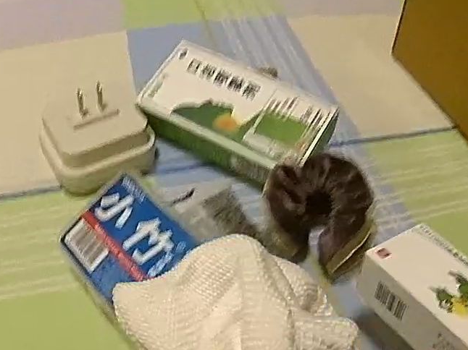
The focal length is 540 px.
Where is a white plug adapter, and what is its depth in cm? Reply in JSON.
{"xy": [95, 135], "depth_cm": 30.2}
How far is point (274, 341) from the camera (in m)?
0.137
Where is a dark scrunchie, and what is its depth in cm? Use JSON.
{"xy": [329, 194], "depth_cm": 27.7}
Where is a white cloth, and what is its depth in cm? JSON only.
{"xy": [232, 321], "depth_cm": 14.1}
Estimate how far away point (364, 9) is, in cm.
48.8
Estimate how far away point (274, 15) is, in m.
0.461
